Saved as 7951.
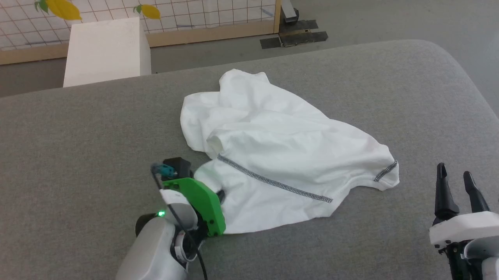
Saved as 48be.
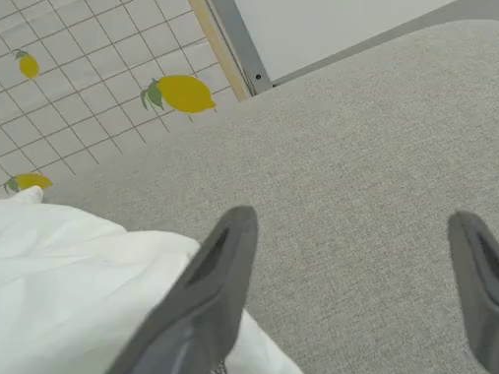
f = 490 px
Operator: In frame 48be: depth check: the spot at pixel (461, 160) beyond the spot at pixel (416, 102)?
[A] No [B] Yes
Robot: [A]
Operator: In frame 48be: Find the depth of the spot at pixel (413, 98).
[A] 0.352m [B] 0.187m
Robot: [A]
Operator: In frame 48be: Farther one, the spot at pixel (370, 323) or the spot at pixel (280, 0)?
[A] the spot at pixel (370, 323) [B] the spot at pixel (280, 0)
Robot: [B]
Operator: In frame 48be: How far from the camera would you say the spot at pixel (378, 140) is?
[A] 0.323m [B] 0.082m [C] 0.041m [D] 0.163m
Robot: [A]
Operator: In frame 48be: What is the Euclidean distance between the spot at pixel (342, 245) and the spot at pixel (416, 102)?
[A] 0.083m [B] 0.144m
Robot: [B]
